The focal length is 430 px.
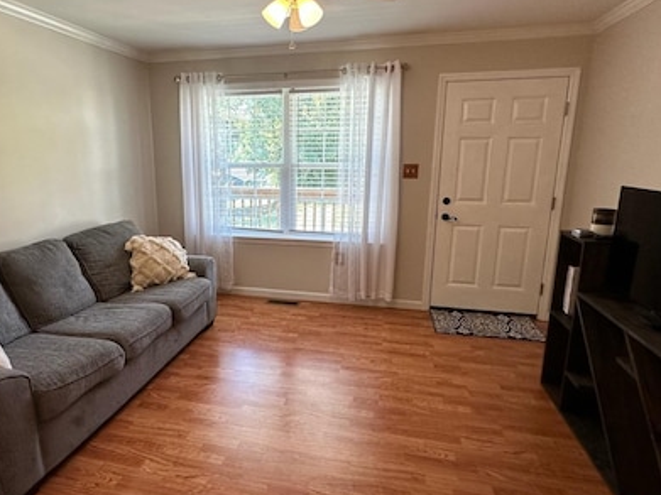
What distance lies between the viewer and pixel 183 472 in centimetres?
192

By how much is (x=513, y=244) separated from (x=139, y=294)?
3.08 metres

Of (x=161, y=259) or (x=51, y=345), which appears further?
(x=161, y=259)

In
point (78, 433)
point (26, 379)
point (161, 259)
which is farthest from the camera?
point (161, 259)

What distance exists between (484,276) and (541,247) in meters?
0.50

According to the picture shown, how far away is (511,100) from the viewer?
369 centimetres

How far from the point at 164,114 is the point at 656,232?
3.87 m

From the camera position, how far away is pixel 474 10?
10.1 feet

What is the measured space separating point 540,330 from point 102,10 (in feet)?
13.4

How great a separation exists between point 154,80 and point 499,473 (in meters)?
4.17

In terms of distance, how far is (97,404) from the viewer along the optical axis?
207 cm

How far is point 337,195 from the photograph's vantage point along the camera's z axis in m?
4.02

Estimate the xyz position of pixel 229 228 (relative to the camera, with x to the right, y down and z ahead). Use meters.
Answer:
(-1.04, -0.18, 4.21)

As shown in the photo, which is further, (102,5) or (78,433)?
(102,5)

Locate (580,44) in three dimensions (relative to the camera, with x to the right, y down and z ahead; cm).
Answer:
(184, -153, 356)

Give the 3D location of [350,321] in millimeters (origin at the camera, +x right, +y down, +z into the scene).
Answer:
(141, 654, 3833)

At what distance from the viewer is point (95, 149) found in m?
3.38

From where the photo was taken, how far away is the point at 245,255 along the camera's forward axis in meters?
4.30

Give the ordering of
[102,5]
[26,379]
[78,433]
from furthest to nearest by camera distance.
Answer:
[102,5] → [78,433] → [26,379]

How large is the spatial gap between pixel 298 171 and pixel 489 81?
1732 mm

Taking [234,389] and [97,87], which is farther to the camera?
[97,87]

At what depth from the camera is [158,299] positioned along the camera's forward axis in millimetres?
2806

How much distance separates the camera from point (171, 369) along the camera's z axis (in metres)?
2.83
